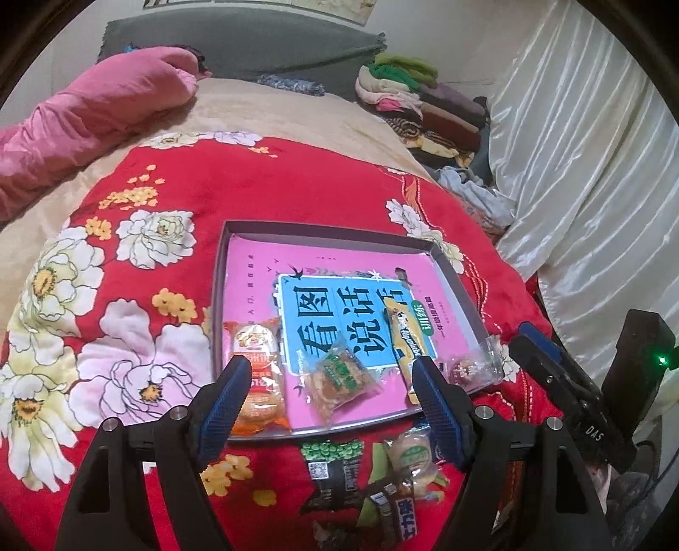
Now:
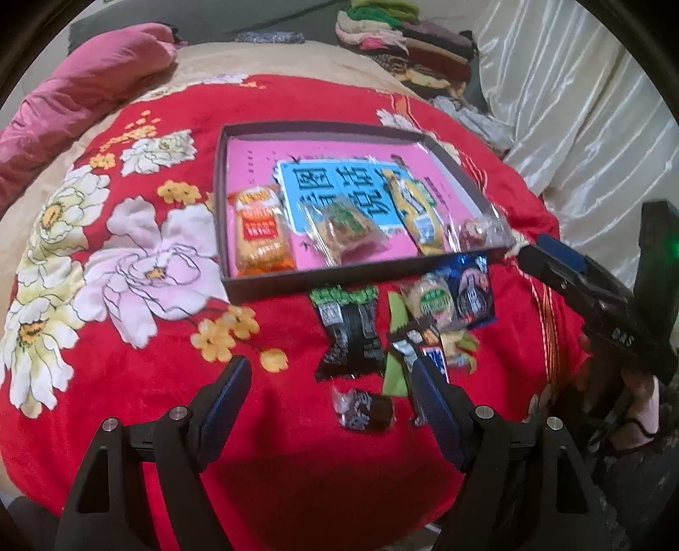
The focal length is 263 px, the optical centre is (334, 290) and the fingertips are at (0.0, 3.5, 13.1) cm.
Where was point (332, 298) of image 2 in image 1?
[320, 453]
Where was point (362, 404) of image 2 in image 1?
[337, 538]
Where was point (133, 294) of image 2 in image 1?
[130, 419]
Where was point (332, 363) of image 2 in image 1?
[316, 507]
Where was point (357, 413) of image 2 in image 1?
[333, 544]
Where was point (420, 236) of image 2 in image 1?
[411, 383]
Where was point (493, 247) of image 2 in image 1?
[481, 388]
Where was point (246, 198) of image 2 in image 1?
[244, 338]
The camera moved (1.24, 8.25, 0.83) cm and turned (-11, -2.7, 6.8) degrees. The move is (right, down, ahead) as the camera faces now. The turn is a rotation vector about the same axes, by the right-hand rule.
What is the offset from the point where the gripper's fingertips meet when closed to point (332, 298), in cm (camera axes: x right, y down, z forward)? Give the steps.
Match in image 1: (320, 453)
Lens distortion: too large to triangulate
Depth: about 18.1 cm
Right of the camera = (x - centre x) * depth / focal length = (332 - 334) * 18.1 / 263 = -0.1 cm
Down from the camera = (y - centre y) * depth / focal length = (298 - 290) * 18.1 / 263 = 0.6 cm
From the fingertips = (right, down, depth) - fingertips = (-0.1, 0.6, 18.1) - (0.0, 3.5, 13.1) = (-0.1, -2.9, 5.0) cm
Between the fingers? no
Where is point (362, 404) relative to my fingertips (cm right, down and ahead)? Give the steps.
Match in image 1: (337, 538)
Lens distortion: too large to triangulate
Depth: about 15.0 cm
Right of the camera: about 1.7 cm
Down from the camera: about 7.0 cm
From the fingertips = (right, down, depth) - fingertips = (1.7, 7.0, 15.0) - (0.0, 3.5, 13.1) = (1.7, 3.5, 1.9) cm
Between the fingers? no
